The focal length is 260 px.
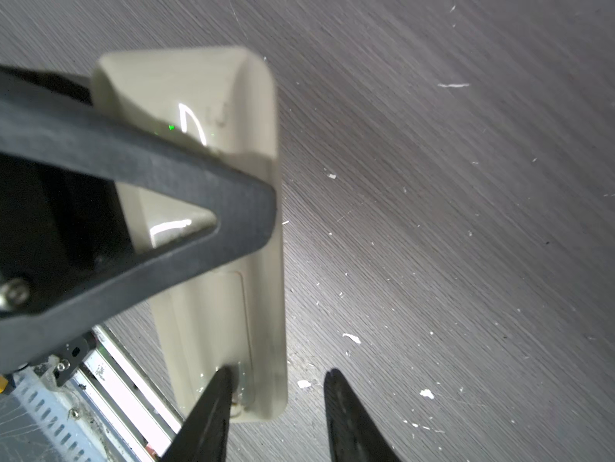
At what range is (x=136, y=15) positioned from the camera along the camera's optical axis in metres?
0.233

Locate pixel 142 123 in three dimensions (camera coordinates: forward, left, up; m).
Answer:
(0.059, 0.040, 0.024)

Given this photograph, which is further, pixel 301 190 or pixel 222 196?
pixel 301 190

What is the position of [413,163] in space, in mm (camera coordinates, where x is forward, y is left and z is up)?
(228, -87, 53)

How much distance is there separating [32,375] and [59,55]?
0.316 meters

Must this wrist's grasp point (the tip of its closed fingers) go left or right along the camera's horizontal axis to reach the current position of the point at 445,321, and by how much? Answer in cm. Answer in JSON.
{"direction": "right", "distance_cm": 12.6}

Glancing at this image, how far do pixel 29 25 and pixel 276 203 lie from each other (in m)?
0.381

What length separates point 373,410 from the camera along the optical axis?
7.2 cm

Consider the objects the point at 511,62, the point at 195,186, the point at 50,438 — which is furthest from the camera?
the point at 50,438

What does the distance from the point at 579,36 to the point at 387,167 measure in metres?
0.162

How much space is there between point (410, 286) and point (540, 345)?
10.8 cm

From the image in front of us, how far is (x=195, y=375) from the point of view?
0.088 m

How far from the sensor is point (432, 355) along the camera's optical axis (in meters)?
0.232

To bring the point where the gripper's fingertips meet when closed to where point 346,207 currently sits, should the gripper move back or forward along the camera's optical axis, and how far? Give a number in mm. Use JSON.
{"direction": "forward", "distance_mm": 138}

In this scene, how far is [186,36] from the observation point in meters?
0.232

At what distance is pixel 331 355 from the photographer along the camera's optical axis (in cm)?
23.5

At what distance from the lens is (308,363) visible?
236 mm

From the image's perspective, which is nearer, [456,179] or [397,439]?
[397,439]

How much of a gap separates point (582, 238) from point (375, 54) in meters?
0.212

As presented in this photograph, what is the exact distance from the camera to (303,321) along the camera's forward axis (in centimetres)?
23.6

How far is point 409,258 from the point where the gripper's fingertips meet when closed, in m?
0.170

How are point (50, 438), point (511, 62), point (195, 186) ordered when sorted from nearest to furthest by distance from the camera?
point (195, 186)
point (511, 62)
point (50, 438)

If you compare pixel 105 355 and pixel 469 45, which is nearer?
pixel 469 45

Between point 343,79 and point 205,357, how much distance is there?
8.88 inches

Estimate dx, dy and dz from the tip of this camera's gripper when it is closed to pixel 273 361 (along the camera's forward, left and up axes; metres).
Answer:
(-0.001, 0.001, 0.007)

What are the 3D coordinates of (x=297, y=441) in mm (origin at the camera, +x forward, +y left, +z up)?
(239, 10, -183)

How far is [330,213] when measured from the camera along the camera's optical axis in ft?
0.761
